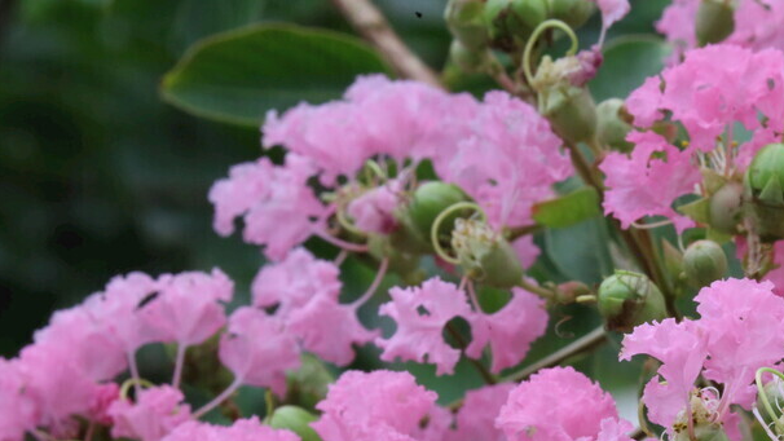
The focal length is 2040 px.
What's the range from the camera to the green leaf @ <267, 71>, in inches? approx. 13.2 in
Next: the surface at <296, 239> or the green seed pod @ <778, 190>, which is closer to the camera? the green seed pod @ <778, 190>
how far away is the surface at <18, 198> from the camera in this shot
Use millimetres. approx. 447 mm
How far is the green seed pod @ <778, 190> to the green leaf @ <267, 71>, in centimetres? approx. 11.7 cm
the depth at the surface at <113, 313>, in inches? approx. 11.7 in
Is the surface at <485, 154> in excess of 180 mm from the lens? yes
